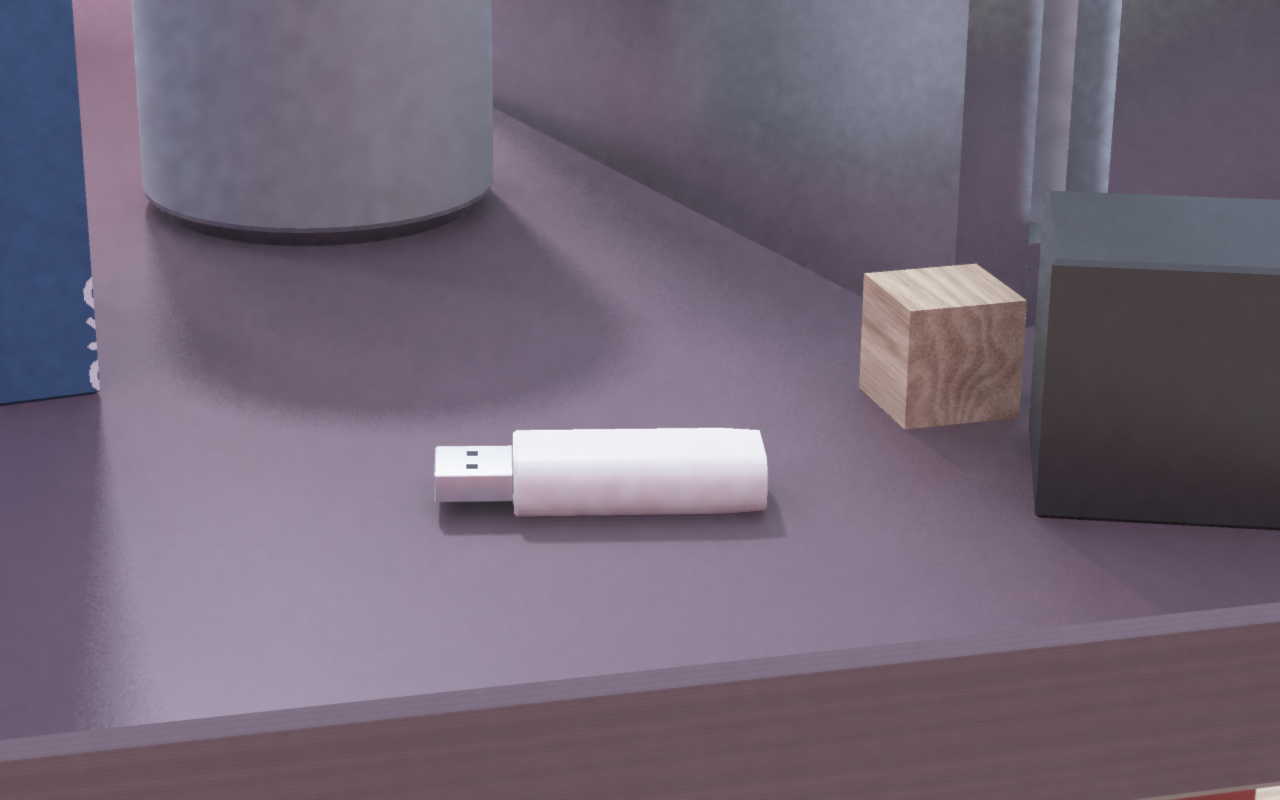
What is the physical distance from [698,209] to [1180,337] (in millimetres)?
180

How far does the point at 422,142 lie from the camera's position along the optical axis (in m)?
0.514

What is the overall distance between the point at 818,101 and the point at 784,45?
0.050 ft

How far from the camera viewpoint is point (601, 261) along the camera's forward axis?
50.8 cm

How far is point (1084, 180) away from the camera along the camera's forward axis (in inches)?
18.17

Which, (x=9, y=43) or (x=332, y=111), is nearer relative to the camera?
(x=9, y=43)

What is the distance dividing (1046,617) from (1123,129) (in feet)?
0.418

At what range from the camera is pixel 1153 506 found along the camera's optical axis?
38.6 cm

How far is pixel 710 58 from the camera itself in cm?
52.5

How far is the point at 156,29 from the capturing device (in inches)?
20.07

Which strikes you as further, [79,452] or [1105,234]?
[79,452]

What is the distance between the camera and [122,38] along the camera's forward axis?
690 mm

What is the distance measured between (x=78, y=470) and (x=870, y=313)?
134mm

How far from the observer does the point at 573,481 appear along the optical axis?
38.4cm

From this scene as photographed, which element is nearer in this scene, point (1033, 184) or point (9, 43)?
point (9, 43)

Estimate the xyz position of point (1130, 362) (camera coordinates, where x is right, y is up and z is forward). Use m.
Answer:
(0.073, 0.006, 0.379)

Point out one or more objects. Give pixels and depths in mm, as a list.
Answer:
- plug [611,472]: 384 mm

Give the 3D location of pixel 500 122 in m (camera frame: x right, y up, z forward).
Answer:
(-0.033, 0.066, 0.610)
